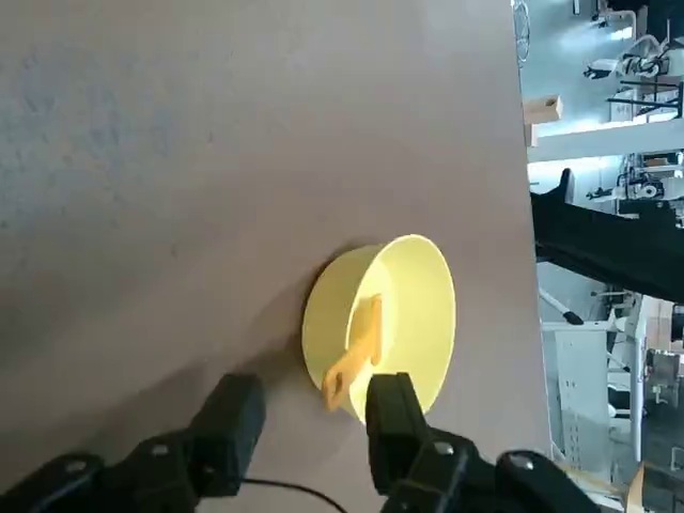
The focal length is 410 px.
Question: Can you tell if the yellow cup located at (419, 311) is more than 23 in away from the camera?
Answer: no

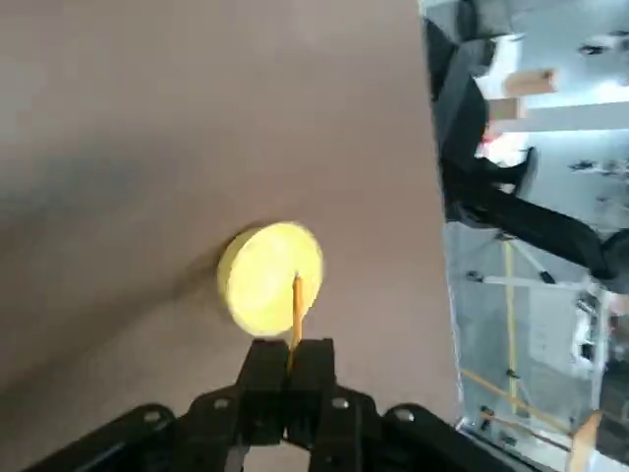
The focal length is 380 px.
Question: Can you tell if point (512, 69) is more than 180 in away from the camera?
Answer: no

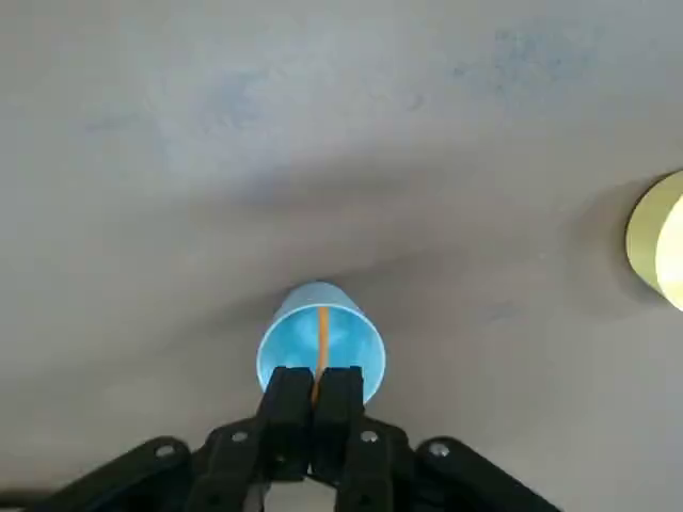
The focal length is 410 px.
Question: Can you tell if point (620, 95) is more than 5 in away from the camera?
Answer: yes

